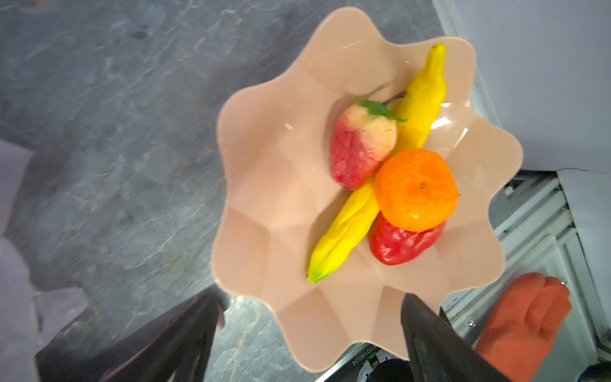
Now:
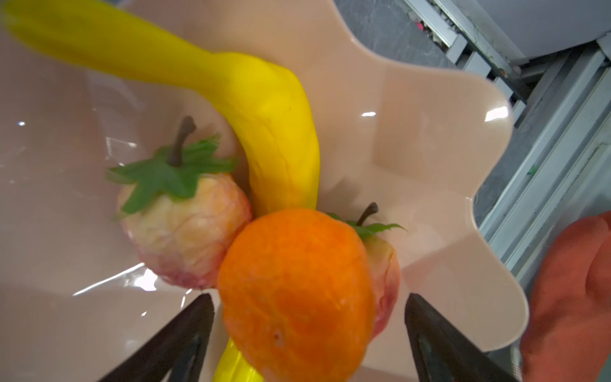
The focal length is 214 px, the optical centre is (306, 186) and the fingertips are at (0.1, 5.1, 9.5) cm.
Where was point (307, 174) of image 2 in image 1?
[422, 142]
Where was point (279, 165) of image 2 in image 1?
[416, 129]
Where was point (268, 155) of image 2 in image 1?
[416, 121]
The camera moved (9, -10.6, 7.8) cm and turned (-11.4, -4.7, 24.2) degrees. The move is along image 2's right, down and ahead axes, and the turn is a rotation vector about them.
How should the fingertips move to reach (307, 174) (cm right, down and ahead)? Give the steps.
Same point in image 1: (422, 142)
Lens distortion: small
Corrected for the turn = (422, 142) rotated by (11.4, 4.7, -24.2) degrees = (415, 37)
Shift in y = 37 - 174 = -137 px
Pixels from centre = 37 - 186 = -149 px
Depth = (focal length * move down - pixels from centre * move ahead) / shift = (214 * (-10.6) - (-149) * 7.8) / (-137) = (-2268.4 - (-1162.2)) / (-137) = -1106.2 / (-137) = 8.1 cm
Right of the camera = (x - centre x) * depth / focal length = (307 - 306) * 8.1 / 214 = 0.0 cm
Down from the camera = (y - centre y) * depth / focal length = (174 - 186) * 8.1 / 214 = -0.5 cm
From the fingertips = (right, down, depth) - fingertips = (0.0, -0.5, 8.1) - (0.1, 5.1, 9.5) = (-0.1, -5.6, -1.4) cm
Would the fingertips close on that exact spot? no
